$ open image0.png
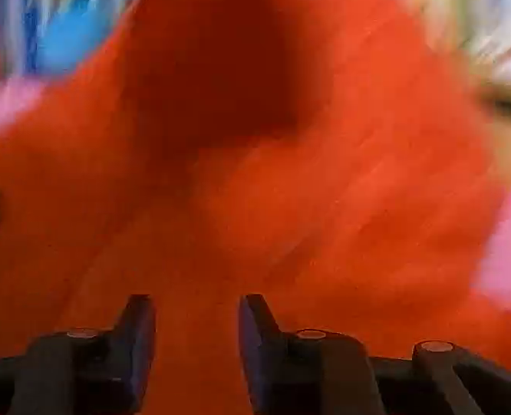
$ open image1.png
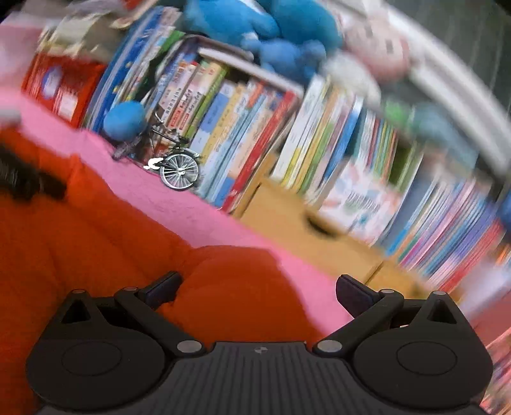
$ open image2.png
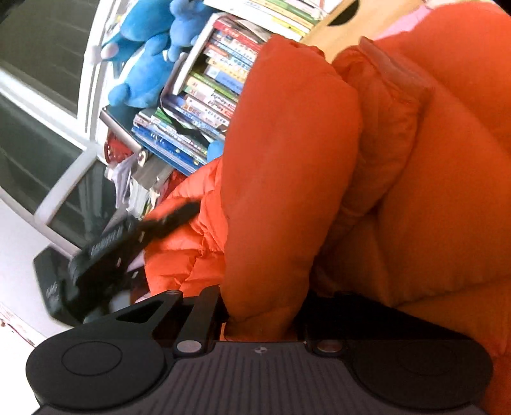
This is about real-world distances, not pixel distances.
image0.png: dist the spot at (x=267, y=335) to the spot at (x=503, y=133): 13.4 in
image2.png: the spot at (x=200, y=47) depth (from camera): 13.9 in
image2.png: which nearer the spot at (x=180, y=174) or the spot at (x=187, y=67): the spot at (x=187, y=67)
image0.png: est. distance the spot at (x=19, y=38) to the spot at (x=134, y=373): 20.6 in
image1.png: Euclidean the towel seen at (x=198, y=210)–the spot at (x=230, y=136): 5.4 in
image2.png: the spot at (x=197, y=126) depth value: 19.2 in
